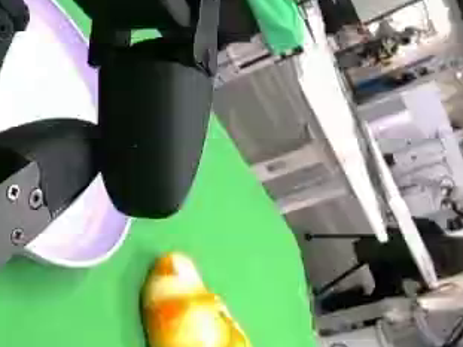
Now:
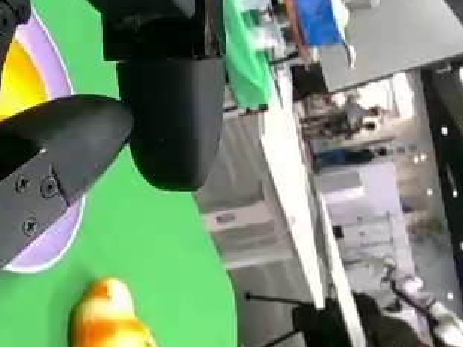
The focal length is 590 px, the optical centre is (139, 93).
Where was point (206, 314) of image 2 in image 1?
[272, 269]
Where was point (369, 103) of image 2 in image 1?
[404, 25]
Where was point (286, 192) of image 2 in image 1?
[331, 130]
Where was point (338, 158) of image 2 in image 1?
[379, 86]
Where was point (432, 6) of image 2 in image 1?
out of view
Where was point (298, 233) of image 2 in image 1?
[350, 167]
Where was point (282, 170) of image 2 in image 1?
[324, 109]
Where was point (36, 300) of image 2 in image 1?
[104, 284]
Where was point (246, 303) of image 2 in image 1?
[307, 243]
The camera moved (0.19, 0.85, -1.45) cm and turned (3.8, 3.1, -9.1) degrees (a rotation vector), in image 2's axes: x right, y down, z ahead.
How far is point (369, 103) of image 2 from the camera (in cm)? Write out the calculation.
In image 1: (404, 25)
Lens distortion: small
Without the rotation = (404, 25) rotated by (-3.8, -3.1, 9.1) degrees = (370, 104)
Disparity in x = 370 - 369 = 1 px, too small to triangulate
Estimated depth ~ 494.4 cm
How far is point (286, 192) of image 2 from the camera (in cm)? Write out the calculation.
In image 1: (331, 130)
Lens distortion: small
Without the rotation = (331, 130) rotated by (-3.8, -3.1, 9.1) degrees = (287, 196)
Disparity in y = 196 - 192 = 4 px, too small to triangulate
Estimated depth ~ 147.5 cm
